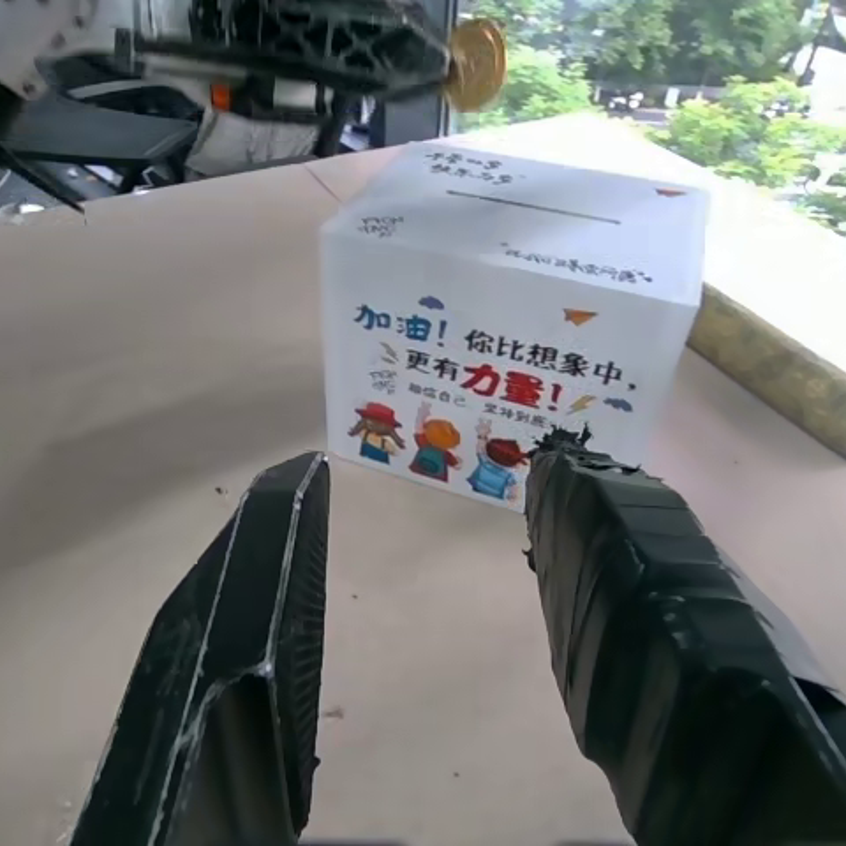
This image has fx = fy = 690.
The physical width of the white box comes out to 0.162 m.
